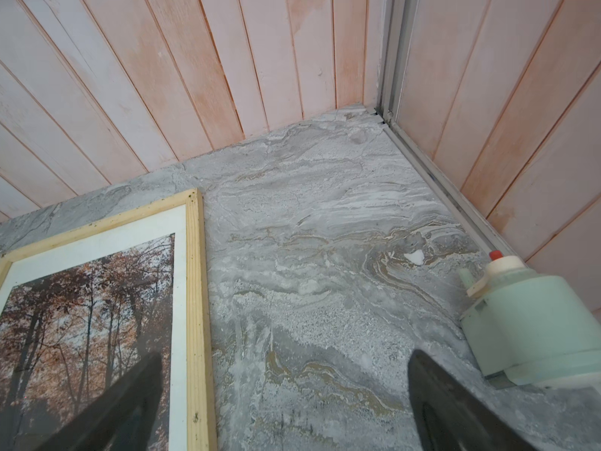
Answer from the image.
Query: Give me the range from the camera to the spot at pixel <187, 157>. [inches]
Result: Looks like 18.8 inches.
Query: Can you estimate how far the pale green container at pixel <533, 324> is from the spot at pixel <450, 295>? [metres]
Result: Estimated: 0.096 metres.
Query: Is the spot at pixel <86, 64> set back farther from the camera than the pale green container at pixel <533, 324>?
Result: Yep.
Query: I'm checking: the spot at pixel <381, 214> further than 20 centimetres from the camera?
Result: Yep.
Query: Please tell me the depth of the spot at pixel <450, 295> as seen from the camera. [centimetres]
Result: The camera is 27.9 centimetres from the spot at pixel <450, 295>.
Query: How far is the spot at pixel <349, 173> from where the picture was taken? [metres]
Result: Estimated at 0.394 metres.
